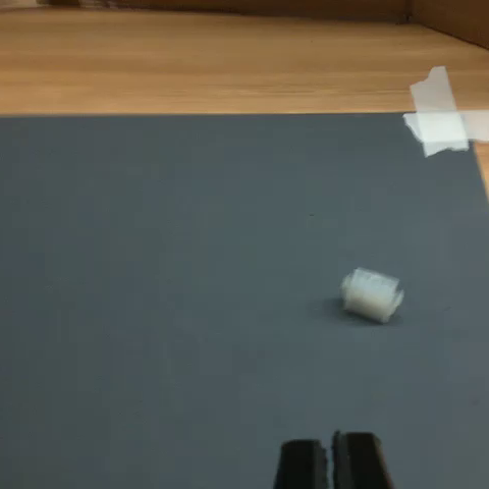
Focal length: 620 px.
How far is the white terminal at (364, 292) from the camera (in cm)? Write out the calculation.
Real size ≈ 3.2 cm
Edge pixels: (341, 284), (399, 304)
Size in pixels = sqrt((399 - 341)^2 + (304 - 284)^2) = 61 px
Depth = focal length * real size / size in pixels = 620 * 3.2 / 61 = 32.5 cm
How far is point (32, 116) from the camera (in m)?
0.427
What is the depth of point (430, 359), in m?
0.315
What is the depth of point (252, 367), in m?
0.309
